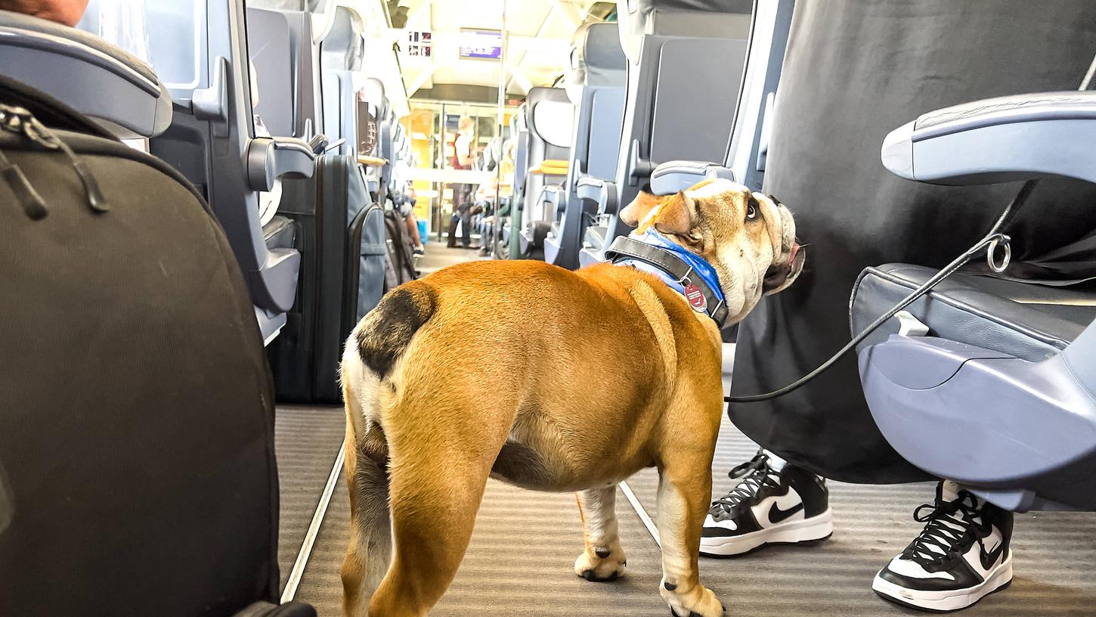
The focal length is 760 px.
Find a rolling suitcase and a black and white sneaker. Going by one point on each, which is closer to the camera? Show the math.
Rolling suitcase: at (328, 277), depth ≈ 166.1 cm
Black and white sneaker: at (767, 510), depth ≈ 116.9 cm
Depths: 116.9 < 166.1
Closer to the camera: black and white sneaker
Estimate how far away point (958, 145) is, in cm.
68.6
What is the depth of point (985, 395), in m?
0.664
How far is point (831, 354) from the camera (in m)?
1.065
